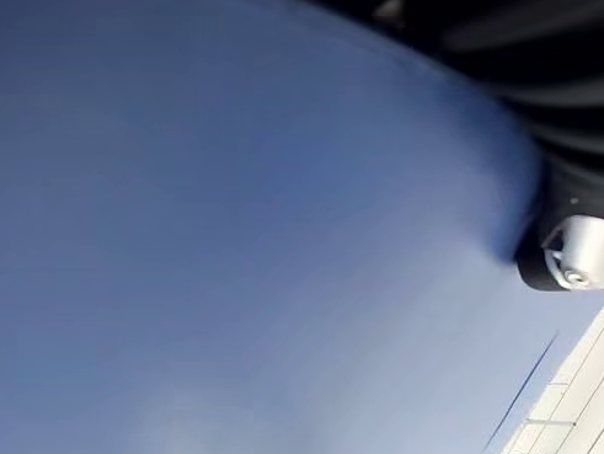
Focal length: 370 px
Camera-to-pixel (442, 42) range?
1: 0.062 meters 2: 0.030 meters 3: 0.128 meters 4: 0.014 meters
1
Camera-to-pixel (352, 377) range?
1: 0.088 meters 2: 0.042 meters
1
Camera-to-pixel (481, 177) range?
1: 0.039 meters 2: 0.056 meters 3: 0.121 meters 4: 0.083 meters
4
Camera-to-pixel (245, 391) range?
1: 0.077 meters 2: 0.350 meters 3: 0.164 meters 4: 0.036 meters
1
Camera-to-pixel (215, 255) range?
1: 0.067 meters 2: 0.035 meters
1
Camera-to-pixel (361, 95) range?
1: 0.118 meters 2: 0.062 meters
2
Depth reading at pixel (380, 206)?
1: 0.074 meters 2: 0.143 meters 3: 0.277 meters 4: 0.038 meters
1
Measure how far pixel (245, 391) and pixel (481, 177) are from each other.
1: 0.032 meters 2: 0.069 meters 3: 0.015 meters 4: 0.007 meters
2
